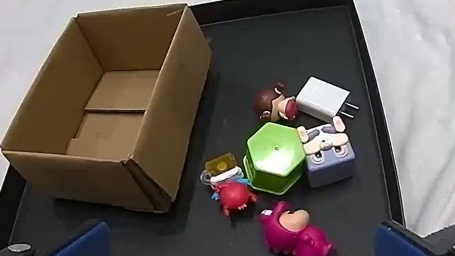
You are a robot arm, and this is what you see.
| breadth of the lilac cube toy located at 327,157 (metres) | 0.041 |
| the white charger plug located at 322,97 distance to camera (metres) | 0.410 |
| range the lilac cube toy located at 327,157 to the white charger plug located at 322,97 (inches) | 3.2 |
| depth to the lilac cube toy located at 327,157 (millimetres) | 351 |
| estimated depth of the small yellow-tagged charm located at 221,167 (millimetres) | 382 |
